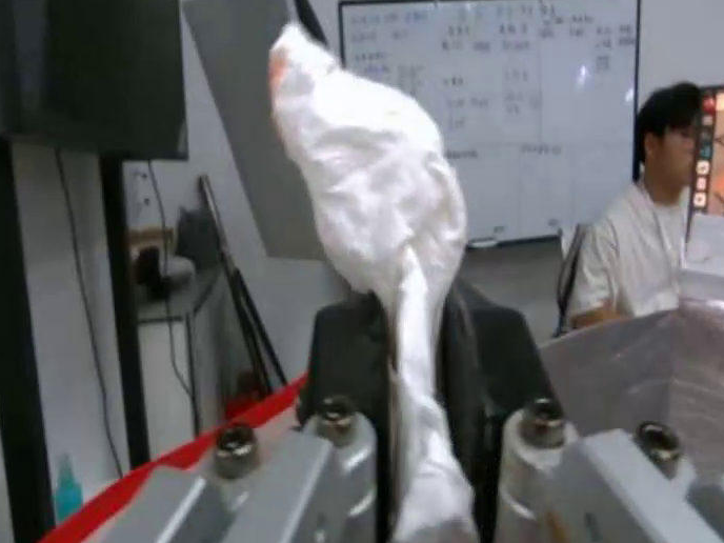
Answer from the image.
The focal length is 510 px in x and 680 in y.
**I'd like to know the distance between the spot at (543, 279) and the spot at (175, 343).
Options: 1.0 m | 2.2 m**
2.2 m

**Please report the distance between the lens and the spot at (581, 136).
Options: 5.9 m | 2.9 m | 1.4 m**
2.9 m

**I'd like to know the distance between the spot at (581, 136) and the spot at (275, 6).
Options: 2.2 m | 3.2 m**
2.2 m

